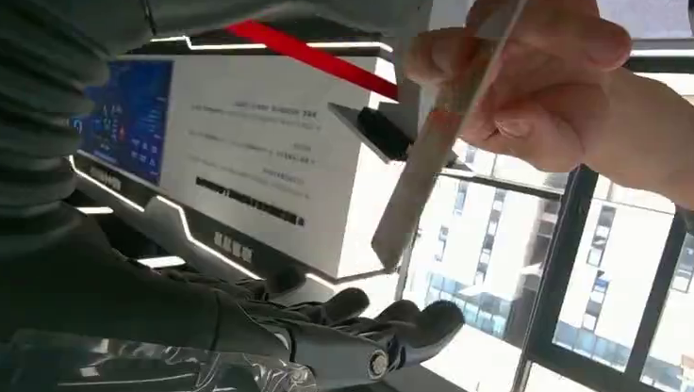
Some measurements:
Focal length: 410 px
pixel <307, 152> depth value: 3.42m
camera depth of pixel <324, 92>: 3.32m
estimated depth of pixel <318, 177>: 3.34m
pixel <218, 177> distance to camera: 4.20m
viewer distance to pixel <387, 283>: 3.81m
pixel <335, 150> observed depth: 3.24m
